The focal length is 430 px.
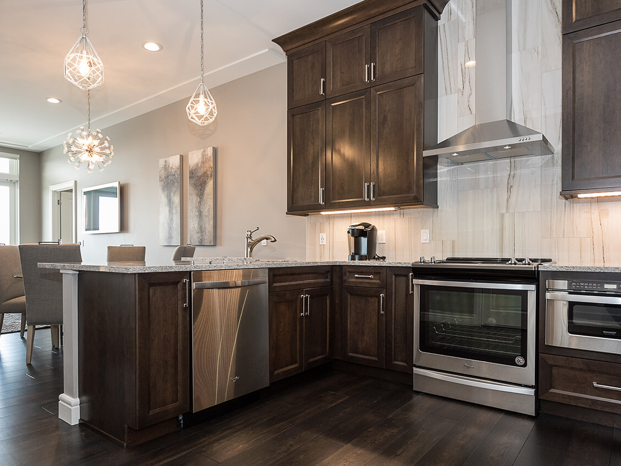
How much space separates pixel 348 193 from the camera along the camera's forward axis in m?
3.58

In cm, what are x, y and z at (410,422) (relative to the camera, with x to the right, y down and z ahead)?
(56, 106, 244)

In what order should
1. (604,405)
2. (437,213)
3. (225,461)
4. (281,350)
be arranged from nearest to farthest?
(225,461), (604,405), (281,350), (437,213)

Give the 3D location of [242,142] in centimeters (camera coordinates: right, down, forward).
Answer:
(-74, -98, 472)

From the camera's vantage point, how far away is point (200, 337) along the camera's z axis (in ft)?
7.78

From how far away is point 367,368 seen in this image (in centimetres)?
332

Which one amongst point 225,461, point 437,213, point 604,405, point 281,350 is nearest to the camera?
point 225,461

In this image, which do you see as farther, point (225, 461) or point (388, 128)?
point (388, 128)

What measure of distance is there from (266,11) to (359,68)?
2.92ft

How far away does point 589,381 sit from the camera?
2434 mm

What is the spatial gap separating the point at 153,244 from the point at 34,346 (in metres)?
1.92

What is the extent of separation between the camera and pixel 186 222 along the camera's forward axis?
5331 millimetres

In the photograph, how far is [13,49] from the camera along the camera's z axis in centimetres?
416

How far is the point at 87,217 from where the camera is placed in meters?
6.93

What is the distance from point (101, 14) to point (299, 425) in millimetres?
3485

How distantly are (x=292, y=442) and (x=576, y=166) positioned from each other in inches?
91.3

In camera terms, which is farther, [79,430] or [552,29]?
[552,29]

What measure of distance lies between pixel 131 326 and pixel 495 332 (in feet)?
6.92

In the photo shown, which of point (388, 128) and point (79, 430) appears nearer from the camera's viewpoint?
point (79, 430)

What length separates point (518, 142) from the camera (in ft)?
8.86

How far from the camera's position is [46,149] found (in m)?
8.21

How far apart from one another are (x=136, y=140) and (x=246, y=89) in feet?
7.37

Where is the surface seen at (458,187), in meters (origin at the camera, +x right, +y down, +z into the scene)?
(1.14, -0.35, 3.37)
